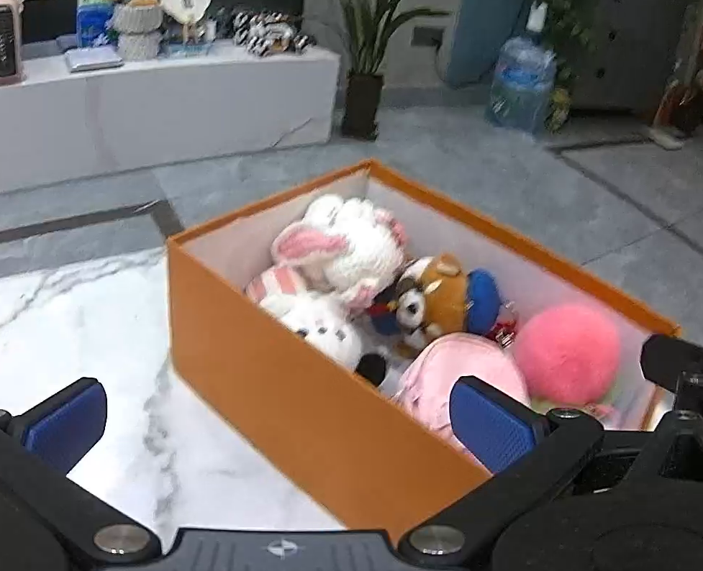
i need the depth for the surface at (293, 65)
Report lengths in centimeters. about 152.6 cm
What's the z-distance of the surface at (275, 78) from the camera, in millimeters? about 1521 mm
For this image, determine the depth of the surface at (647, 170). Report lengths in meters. about 2.247 m
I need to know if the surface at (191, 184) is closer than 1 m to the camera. no
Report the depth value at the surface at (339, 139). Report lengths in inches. about 71.5 in
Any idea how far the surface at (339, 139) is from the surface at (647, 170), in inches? about 60.3 in
